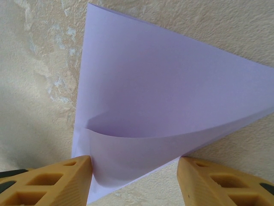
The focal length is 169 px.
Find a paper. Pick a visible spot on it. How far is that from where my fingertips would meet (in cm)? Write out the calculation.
Where the fingertips would meet: pixel (137, 163), depth: about 9.4 cm
Paper: pixel (162, 94), depth: about 7.9 cm
Forward = object depth - fingertip depth = 7.9 - 9.4 = -1.5 cm
Right of the fingertips: about 1.2 cm
Down from the fingertips: about -3.7 cm
Straight-line distance = sqrt(forward^2 + right^2 + down^2) = sqrt((-1.5)^2 + 1.2^2 + (-3.7)^2) = 4.2 cm
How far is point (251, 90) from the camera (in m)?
0.064
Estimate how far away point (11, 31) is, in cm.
10.7
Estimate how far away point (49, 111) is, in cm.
12.1
